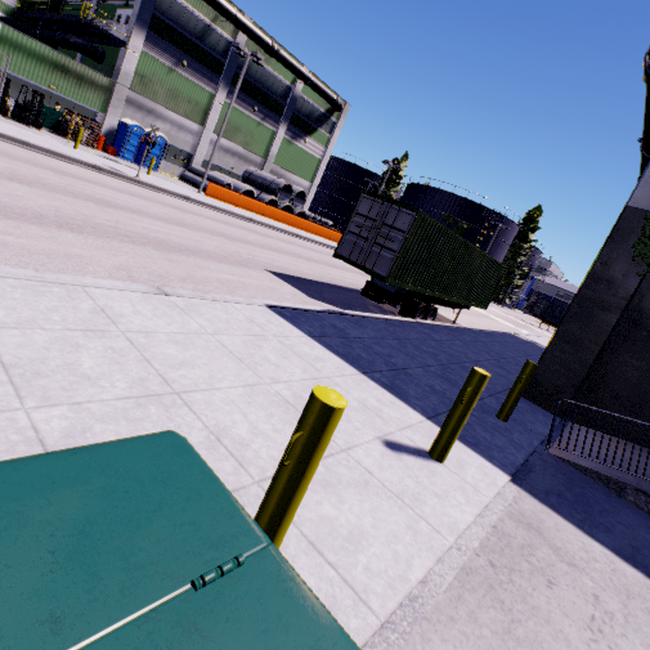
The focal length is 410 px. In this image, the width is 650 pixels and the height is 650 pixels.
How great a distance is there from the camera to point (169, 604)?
1.09 m

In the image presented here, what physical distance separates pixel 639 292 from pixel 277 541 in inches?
403

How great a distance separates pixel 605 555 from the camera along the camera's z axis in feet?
15.7

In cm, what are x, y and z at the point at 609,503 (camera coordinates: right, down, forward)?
(407, 252, 625)

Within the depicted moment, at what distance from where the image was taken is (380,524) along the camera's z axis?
11.6 feet

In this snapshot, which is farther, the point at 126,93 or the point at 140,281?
the point at 126,93

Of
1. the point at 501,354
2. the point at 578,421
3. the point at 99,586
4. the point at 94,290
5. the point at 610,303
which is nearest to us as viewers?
the point at 99,586

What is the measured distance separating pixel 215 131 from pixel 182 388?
38129 millimetres

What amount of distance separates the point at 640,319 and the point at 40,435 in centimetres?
1111

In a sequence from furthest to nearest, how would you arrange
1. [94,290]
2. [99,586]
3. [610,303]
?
1. [610,303]
2. [94,290]
3. [99,586]

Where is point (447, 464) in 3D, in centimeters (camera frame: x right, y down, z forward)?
(144, 162, 509)

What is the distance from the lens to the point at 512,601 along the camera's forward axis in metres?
3.43

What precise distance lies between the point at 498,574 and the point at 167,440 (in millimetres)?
3304

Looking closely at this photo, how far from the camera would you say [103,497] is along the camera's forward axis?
4.18ft

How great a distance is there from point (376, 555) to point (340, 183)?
2819 inches

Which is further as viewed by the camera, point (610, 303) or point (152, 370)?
point (610, 303)

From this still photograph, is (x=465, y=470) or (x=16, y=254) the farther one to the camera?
(x=16, y=254)

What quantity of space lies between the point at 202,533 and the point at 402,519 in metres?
2.80

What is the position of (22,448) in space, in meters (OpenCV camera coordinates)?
(-1.93, 0.77, 2.66)

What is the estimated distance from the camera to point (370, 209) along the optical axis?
42.3 ft

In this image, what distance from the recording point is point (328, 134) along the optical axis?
152 ft

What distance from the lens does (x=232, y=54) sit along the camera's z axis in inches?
1326

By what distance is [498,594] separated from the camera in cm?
344
